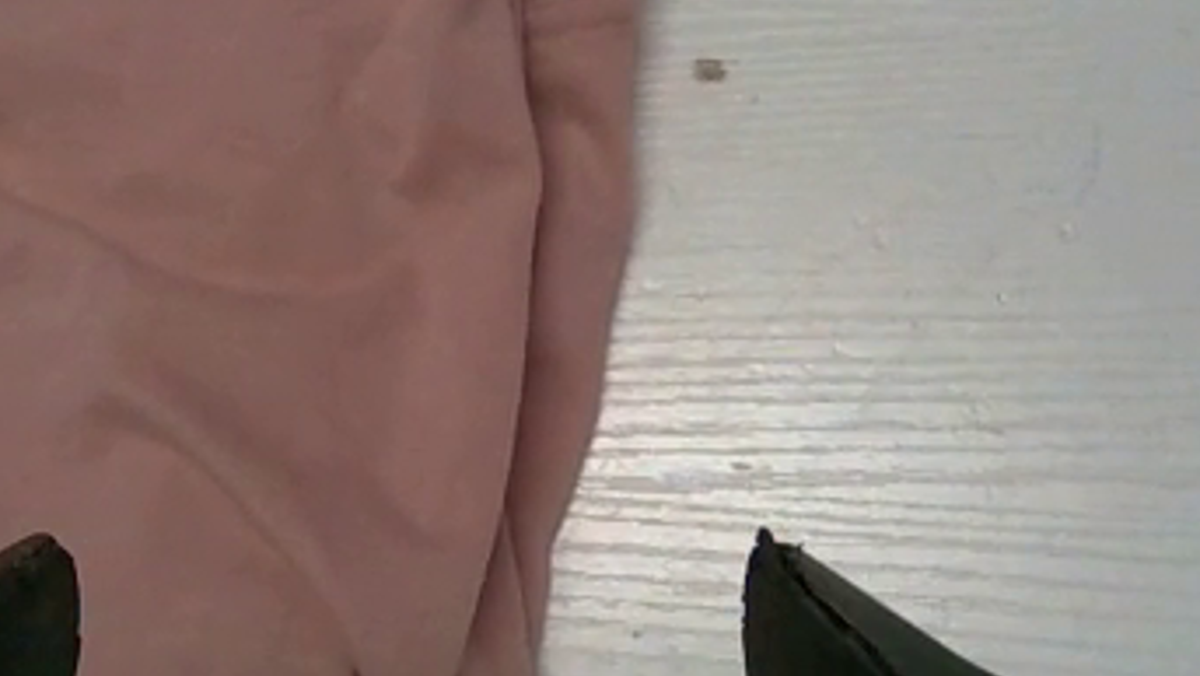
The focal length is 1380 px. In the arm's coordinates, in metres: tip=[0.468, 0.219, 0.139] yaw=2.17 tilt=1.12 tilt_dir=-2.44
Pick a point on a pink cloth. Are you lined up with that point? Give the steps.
Pink cloth: pixel (159, 211)
Spot straight below the gripper: (562, 645)
Offset right in the image ≈ -0.073 m
Offset up in the image ≈ 0.080 m
Image right, in the arm's axes = (cos(yaw), sin(yaw)) = (cos(2.17), sin(2.17)) = (-0.564, 0.826)
Image up, in the arm's axes = (-sin(yaw), cos(yaw)) = (-0.826, -0.564)
Move = offset right · image right + offset up · image up = -0.073 · (-0.564, 0.826) + 0.080 · (-0.826, -0.564) = (-0.025, -0.105) m
New position = tip + move = (0.468, 0.219) + (-0.025, -0.105) = (0.443, 0.114) m
Distance to move = √((-0.025)² + (-0.105)²) = 0.108 m
Lined up (within 0.02 m)? 0.108 ≥ 0.02, so no
